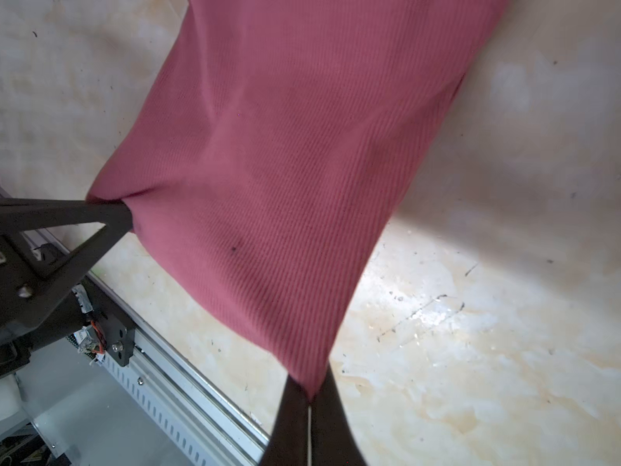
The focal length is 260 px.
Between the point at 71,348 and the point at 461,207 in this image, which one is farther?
the point at 71,348

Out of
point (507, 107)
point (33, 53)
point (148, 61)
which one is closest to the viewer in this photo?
point (507, 107)

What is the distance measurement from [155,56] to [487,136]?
24.0cm

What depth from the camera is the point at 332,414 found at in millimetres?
67

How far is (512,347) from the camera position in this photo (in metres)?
0.140

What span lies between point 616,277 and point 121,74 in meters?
0.355

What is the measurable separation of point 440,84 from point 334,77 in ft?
0.162

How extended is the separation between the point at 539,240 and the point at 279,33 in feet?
0.533

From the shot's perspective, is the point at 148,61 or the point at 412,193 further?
the point at 148,61

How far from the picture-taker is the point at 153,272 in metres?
0.272

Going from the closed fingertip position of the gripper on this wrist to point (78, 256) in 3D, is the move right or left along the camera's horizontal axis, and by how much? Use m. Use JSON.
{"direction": "left", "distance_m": 0.142}

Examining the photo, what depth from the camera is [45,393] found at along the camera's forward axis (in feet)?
1.740

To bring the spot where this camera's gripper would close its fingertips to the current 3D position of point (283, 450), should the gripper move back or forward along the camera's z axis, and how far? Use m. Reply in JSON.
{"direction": "back", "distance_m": 0.037}

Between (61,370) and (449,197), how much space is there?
647 mm

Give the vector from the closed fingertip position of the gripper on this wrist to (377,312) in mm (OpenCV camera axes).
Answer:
(45, -1, 74)

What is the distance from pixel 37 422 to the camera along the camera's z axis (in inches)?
23.76

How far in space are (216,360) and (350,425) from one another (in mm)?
136

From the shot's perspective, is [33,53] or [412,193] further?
[33,53]

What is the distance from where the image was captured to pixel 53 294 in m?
0.153

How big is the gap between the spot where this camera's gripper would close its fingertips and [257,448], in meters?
0.226

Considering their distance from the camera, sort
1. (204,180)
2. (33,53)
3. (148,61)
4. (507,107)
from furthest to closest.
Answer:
(33,53) > (148,61) > (204,180) > (507,107)

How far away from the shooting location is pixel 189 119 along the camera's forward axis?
16.2cm

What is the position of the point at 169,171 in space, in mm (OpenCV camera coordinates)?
(-87, -36, 159)

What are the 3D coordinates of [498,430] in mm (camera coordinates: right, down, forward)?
(108, 106, 153)

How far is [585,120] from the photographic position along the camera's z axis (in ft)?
0.355

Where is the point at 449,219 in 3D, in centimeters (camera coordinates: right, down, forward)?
(7.4, -0.7, 13.9)

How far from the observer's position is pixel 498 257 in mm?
133
